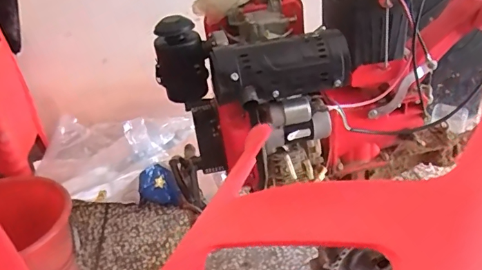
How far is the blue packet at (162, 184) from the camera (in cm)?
160.4
